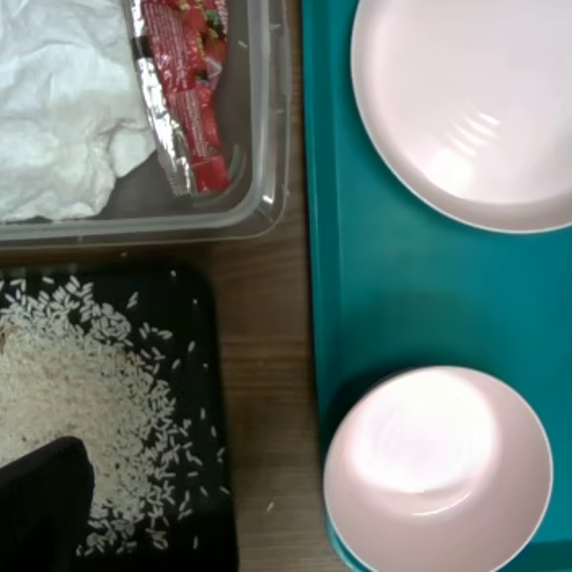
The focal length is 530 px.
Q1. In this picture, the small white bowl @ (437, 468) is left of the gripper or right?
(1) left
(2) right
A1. 2

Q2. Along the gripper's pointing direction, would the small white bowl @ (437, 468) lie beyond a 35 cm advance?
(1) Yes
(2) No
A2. 2

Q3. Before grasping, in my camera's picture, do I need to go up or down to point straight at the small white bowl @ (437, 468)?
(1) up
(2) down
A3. 2

